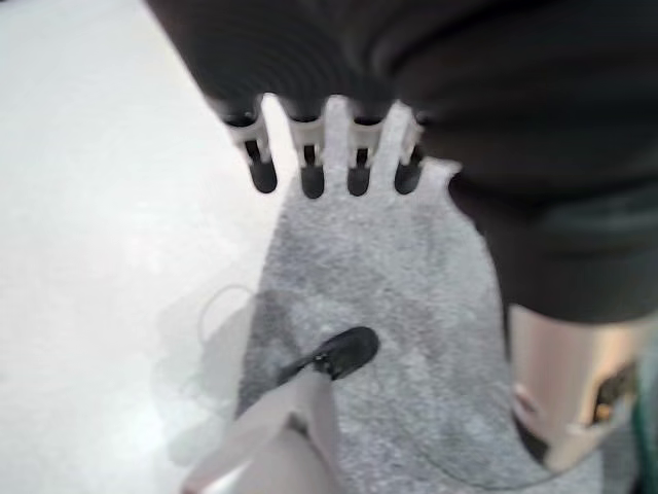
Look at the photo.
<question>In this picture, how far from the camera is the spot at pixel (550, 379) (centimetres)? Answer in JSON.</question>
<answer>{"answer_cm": 7.8}</answer>
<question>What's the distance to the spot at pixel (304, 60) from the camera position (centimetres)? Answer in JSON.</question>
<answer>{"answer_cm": 6.3}</answer>
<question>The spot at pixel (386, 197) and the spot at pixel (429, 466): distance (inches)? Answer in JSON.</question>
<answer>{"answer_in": 20.3}</answer>
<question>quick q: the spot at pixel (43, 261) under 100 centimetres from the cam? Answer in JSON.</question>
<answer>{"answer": true}</answer>
